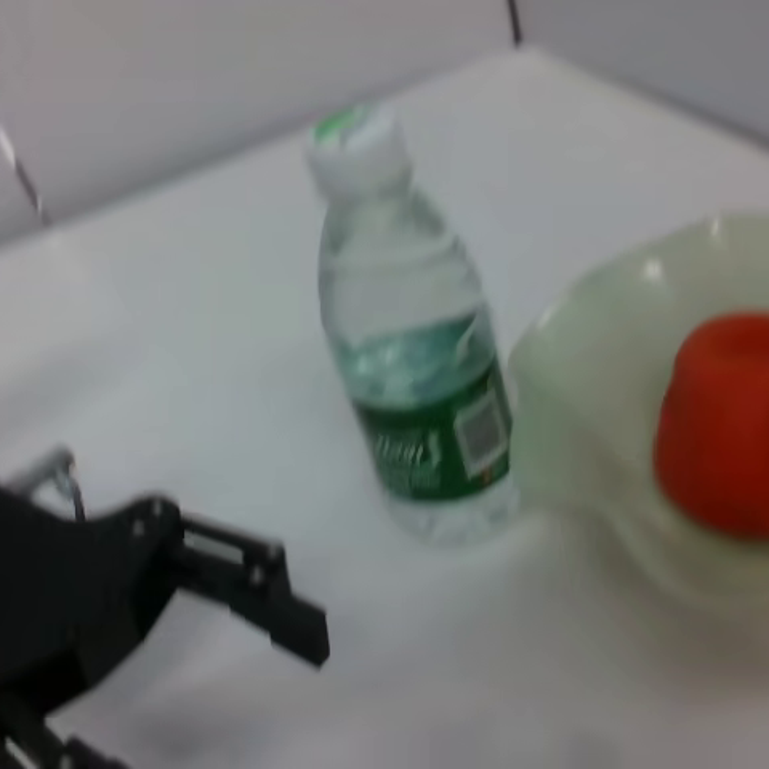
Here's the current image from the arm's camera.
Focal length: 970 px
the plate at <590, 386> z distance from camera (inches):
15.8
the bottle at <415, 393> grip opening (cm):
5.7
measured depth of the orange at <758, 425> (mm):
327
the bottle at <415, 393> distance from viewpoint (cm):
33.6
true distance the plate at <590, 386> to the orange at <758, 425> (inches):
3.3
